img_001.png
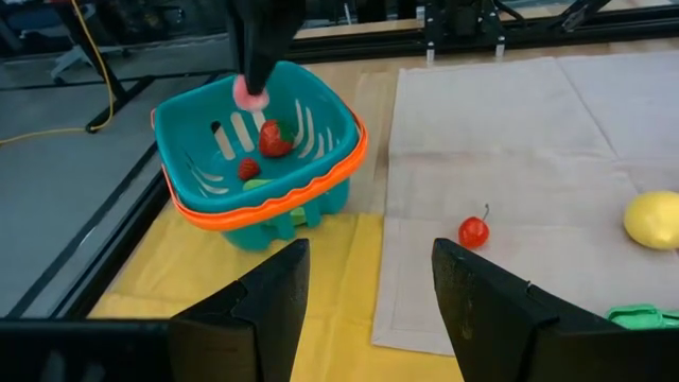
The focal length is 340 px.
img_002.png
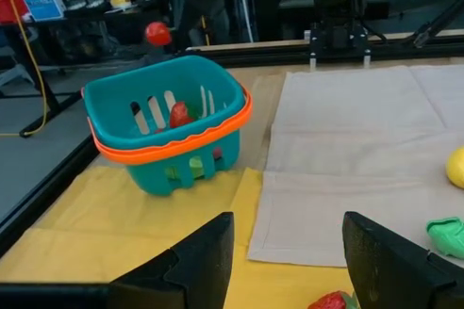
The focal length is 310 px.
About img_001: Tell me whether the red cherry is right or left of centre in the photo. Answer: right
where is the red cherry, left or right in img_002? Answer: left
